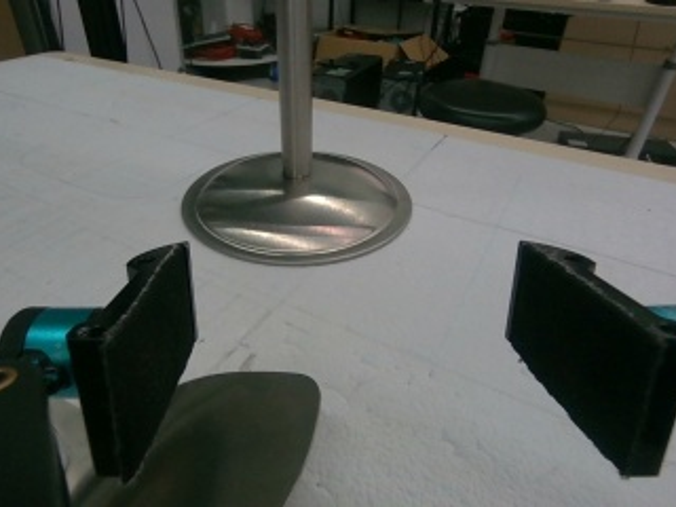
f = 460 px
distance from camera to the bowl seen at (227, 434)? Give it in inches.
6.0 inches
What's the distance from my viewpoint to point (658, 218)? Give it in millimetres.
301 millimetres
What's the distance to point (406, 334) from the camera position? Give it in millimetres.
205 millimetres
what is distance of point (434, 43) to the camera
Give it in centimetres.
252.3 centimetres
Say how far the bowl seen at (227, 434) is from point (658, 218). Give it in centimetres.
29.1 centimetres
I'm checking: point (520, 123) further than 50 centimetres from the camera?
Yes
